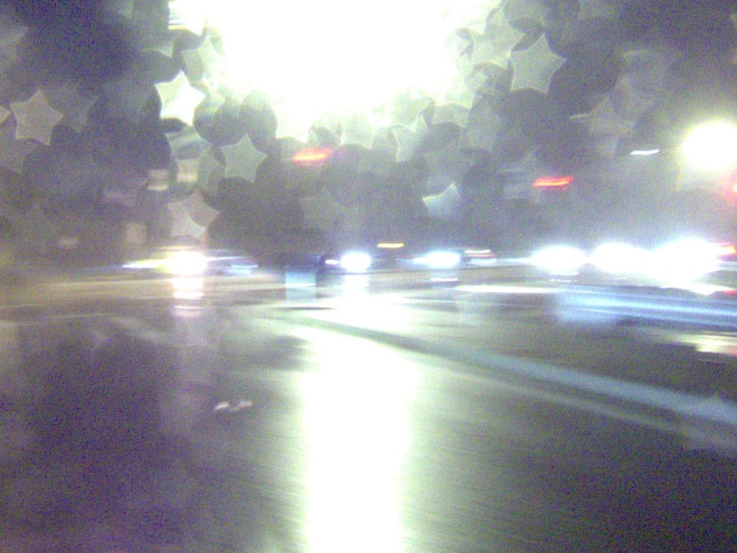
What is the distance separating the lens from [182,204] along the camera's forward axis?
56.9 metres

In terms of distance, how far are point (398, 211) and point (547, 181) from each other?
155 feet

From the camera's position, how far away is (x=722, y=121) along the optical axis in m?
26.1

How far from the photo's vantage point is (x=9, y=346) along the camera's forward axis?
410 inches

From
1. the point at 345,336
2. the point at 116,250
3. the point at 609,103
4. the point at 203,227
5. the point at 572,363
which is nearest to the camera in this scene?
the point at 572,363

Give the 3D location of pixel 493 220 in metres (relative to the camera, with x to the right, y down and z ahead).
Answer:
(3.88, -1.77, 23.07)

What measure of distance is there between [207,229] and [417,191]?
82.1 feet

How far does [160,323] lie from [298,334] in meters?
4.13

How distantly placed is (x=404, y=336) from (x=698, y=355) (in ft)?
12.6

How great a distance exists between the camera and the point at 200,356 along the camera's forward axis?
9302 millimetres

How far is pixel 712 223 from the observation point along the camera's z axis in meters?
38.3

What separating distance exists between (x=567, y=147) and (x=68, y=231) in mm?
35818

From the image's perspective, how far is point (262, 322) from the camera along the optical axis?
1366cm

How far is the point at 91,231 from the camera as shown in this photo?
48.3 metres

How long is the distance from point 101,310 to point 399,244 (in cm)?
5380

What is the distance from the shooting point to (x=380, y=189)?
69428mm

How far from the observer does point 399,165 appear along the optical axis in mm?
70344

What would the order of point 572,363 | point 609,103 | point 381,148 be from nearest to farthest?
1. point 572,363
2. point 609,103
3. point 381,148

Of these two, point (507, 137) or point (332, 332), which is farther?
point (507, 137)

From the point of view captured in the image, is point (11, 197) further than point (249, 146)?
No

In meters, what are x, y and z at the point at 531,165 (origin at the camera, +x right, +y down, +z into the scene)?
(4.92, -3.36, 22.57)

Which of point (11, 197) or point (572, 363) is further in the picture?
point (11, 197)

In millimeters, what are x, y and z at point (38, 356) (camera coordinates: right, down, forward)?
(-4764, 1146, 9368)
